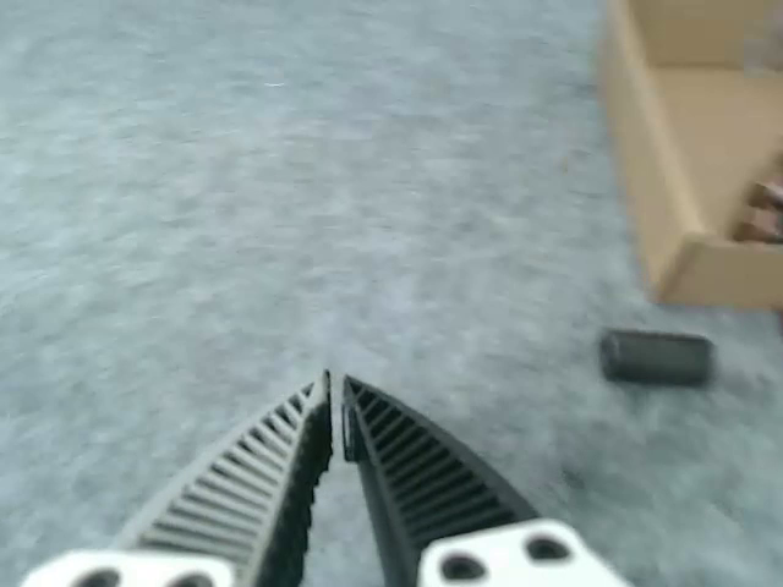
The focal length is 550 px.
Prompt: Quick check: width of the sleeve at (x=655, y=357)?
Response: 17 millimeters.

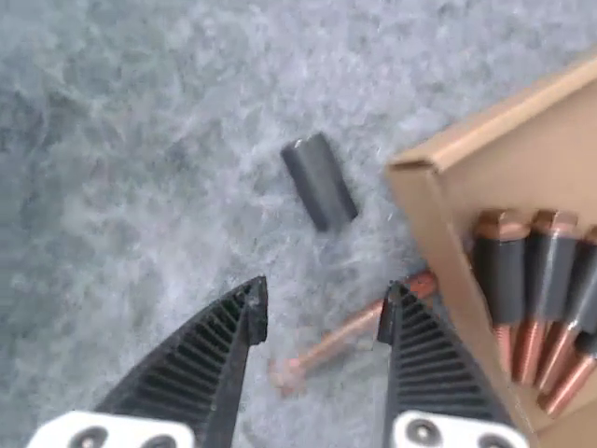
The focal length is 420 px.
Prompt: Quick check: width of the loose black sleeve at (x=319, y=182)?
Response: 18 millimeters.

